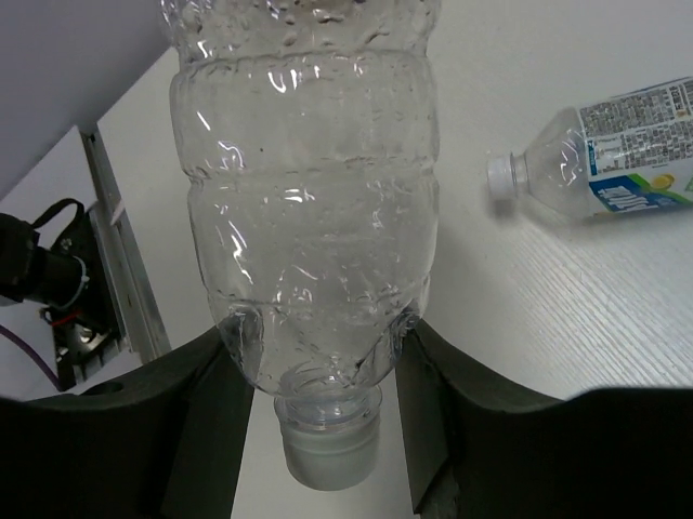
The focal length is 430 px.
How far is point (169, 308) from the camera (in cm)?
45.4
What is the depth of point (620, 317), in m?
0.27
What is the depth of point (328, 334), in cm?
11.2
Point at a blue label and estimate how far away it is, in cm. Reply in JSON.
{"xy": [622, 194], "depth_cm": 25.2}
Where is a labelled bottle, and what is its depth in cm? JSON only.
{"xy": [617, 154], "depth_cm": 24.1}
